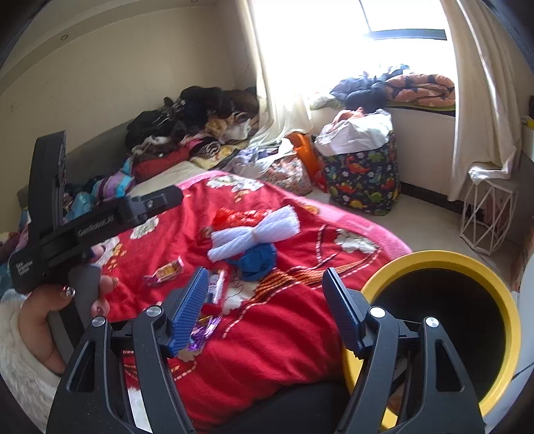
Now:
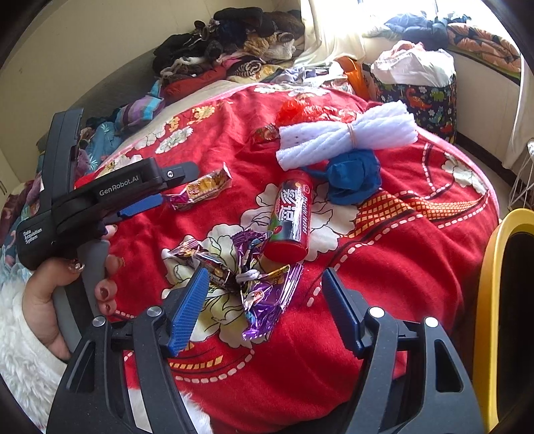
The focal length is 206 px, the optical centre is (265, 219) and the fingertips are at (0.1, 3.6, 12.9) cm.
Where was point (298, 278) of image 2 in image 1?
[217, 323]
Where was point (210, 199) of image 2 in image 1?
[171, 280]
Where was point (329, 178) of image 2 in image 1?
[239, 265]
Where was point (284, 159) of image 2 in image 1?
[212, 256]
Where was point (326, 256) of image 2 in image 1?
[235, 311]
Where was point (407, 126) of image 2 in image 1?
[287, 226]
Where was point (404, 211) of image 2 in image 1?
[286, 281]
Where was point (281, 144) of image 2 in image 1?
[213, 244]
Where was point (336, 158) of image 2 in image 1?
[247, 251]
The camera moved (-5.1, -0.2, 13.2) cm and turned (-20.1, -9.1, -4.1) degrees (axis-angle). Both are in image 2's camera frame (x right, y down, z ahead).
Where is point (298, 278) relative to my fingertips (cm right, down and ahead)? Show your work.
Same point in image 1: (217, 323)
Lens distortion: too large to triangulate
Depth by eye ~ 14.2 cm
Right of the camera ~ 2.4 cm
Down from the camera ~ 4.3 cm
Offset = (right, down, depth) - fingertips = (2.4, 4.3, 14.2) - (0.1, 3.6, 12.9) = (2.3, 0.7, 1.3) cm
Between the fingers? maybe
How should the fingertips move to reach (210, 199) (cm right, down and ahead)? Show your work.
Same point in image 1: (171, 280)
Lens distortion: too large to triangulate
Depth by eye ~ 22.3 cm
Right of the camera ~ -6.1 cm
Down from the camera ~ -2.2 cm
Offset = (right, down, depth) - fingertips = (-6.1, -2.2, 22.3) - (0.1, 3.6, 12.9) = (-6.2, -5.8, 9.4) cm
Between the fingers? no
